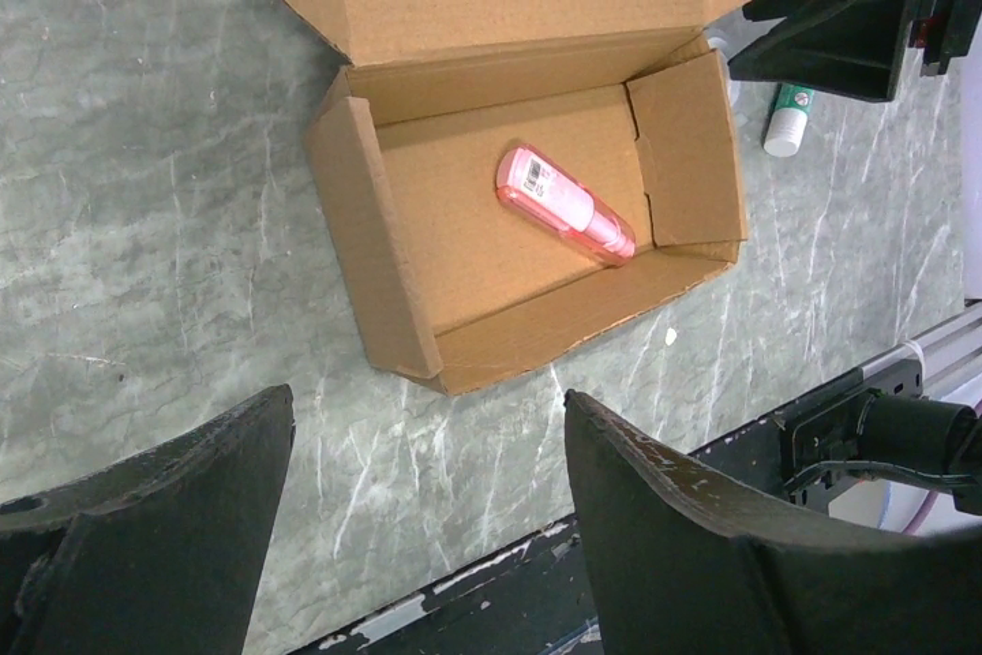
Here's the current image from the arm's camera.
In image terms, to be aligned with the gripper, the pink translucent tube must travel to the left.
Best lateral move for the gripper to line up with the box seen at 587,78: right.
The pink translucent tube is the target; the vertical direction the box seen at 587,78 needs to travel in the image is down.
